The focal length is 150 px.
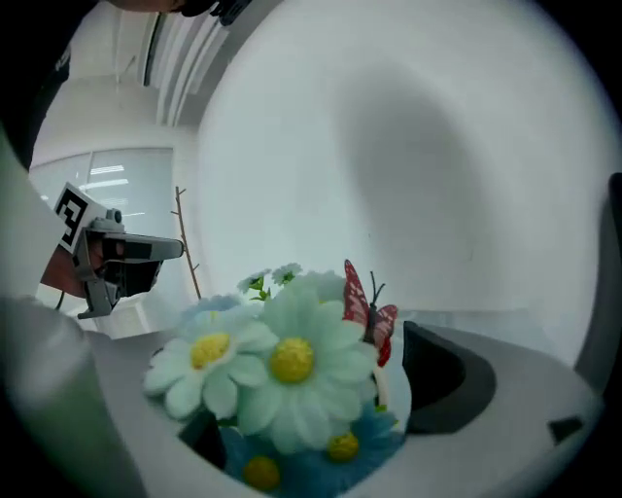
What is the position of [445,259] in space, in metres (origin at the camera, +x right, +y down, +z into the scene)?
(0.228, 0.019, 0.199)

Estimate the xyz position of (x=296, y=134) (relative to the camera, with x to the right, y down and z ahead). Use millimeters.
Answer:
(-42, -318, 350)

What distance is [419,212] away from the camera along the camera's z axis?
21.6cm

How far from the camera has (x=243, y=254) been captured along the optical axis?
67.2cm

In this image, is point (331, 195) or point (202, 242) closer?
point (331, 195)

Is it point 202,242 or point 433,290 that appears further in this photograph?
point 202,242

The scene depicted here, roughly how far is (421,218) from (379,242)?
89mm

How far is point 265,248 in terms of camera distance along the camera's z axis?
0.53m

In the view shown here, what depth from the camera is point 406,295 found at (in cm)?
25.2

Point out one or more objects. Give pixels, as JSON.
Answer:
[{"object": "red butterfly pick", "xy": [367, 309]}, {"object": "flowers", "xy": [283, 359]}]

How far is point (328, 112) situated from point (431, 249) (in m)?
0.38

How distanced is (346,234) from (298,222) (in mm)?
147

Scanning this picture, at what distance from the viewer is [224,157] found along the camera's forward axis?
69.5 cm

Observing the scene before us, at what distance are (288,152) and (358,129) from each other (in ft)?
0.70

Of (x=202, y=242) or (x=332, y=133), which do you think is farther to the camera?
(x=202, y=242)

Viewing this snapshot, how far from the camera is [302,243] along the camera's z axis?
0.41m

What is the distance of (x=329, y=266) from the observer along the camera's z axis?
1.180 feet

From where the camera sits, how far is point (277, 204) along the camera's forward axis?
0.45 m
